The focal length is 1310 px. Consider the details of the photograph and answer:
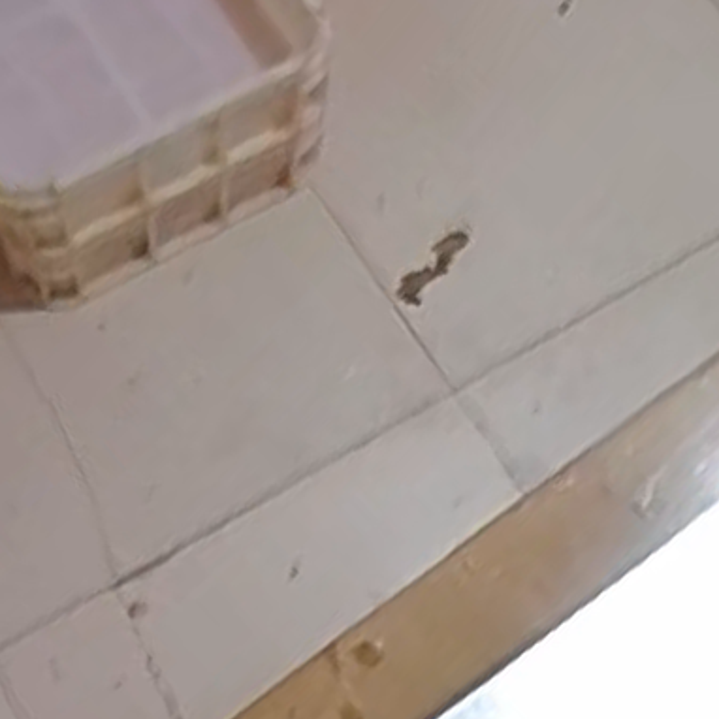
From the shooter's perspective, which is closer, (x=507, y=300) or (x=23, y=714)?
(x=23, y=714)

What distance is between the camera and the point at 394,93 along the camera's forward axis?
1655mm

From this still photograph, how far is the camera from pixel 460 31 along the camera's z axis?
1.687 meters

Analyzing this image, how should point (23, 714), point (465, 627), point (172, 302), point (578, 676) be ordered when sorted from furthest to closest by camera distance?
point (172, 302), point (23, 714), point (465, 627), point (578, 676)

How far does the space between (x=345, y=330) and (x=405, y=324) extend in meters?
0.069

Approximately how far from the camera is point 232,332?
149.8cm

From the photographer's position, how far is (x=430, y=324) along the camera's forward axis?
4.967 ft

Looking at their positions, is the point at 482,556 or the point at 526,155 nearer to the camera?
the point at 482,556

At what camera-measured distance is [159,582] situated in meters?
1.379

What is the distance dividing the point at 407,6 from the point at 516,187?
290 mm

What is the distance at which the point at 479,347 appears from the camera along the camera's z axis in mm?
1484

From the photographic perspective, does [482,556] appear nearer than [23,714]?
Yes

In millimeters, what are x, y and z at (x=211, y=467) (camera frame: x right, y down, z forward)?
(-163, 119, 1436)

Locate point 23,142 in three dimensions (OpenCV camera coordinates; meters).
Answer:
(-0.364, -0.236, 1.383)

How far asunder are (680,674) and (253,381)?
898 mm

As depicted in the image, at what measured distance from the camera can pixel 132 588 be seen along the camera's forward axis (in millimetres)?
1376

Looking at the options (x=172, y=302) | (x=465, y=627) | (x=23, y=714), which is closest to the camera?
(x=465, y=627)

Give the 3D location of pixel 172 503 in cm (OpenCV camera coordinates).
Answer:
(-20.5, 15.7, 141.9)

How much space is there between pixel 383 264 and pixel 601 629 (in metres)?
0.960

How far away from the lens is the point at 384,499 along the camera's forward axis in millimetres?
1404

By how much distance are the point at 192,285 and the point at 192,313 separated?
1.43 inches

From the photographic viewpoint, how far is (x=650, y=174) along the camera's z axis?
5.193ft

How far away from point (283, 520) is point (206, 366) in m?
0.201
